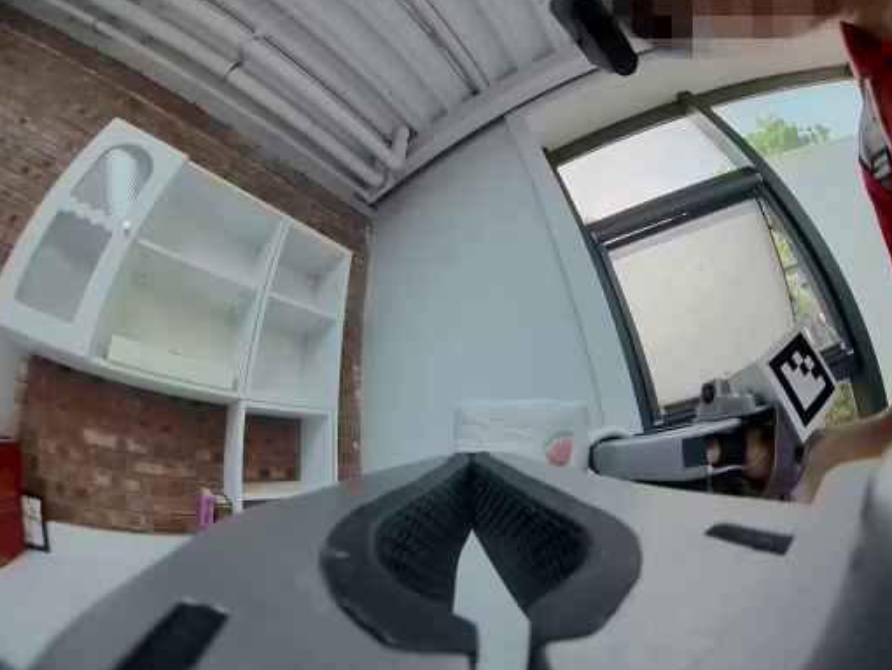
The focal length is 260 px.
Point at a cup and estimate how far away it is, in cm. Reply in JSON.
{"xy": [516, 427], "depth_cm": 16.1}
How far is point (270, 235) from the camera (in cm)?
86.1
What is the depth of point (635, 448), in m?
0.152
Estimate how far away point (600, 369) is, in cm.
68.8
